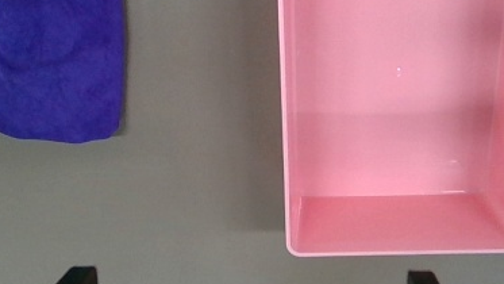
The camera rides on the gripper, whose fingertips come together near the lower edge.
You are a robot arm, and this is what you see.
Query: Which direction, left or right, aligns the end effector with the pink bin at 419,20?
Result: right
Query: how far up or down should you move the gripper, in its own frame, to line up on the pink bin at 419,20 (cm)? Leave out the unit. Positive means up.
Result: 8.7
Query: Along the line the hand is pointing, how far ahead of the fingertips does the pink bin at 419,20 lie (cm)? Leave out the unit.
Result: 39.0
